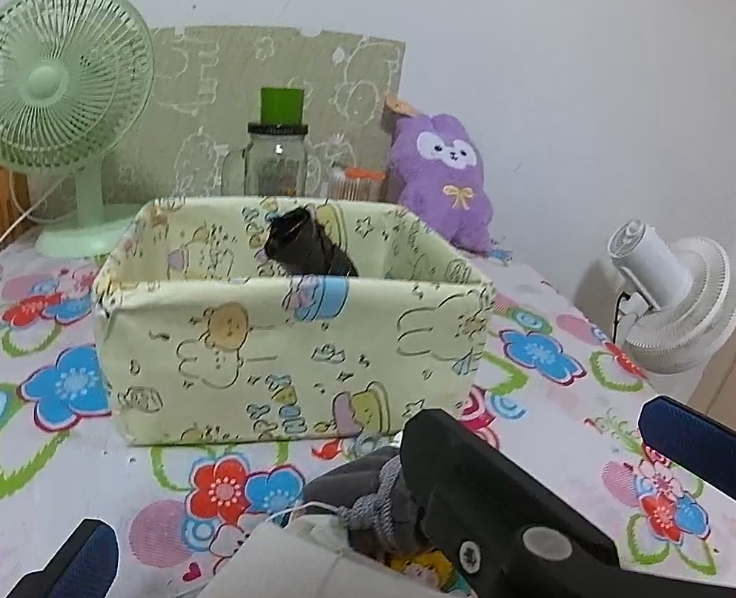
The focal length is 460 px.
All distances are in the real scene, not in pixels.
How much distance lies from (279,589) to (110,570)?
5.6cm

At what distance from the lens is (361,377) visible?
0.741 feet

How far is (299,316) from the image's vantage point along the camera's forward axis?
0.661 ft

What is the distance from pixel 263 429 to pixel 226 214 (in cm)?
16.5

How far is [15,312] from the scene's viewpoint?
326 millimetres

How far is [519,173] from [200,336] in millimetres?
699

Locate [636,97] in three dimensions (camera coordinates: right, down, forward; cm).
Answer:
(53.6, -42.5, 72.9)

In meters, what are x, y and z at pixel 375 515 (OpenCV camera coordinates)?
(0.004, 0.077, 0.150)

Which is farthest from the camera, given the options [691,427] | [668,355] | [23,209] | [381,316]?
[668,355]

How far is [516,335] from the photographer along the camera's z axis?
40.7 centimetres

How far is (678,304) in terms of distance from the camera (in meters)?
0.684

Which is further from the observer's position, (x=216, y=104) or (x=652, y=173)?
(x=652, y=173)

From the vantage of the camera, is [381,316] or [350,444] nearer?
[381,316]

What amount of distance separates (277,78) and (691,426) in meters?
0.639

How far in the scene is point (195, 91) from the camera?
1.884 feet

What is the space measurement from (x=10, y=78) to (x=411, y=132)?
1.655ft

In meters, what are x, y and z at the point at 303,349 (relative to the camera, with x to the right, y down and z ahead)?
(-0.030, 0.023, 0.210)

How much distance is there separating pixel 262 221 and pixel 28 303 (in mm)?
244

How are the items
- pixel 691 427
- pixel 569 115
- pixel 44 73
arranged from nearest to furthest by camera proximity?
pixel 691 427, pixel 44 73, pixel 569 115

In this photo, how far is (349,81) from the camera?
62.4cm

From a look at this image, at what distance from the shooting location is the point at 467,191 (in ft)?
1.963

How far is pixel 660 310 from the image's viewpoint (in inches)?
28.14

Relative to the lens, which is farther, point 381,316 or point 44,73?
point 44,73
